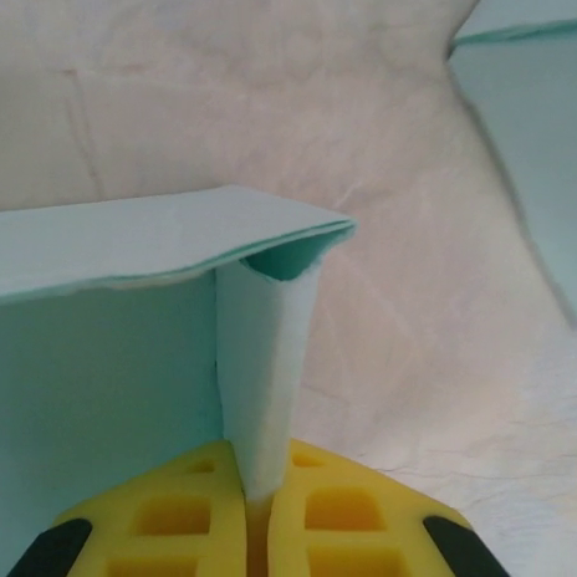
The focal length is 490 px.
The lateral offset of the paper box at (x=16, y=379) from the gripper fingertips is 40 millimeters left.
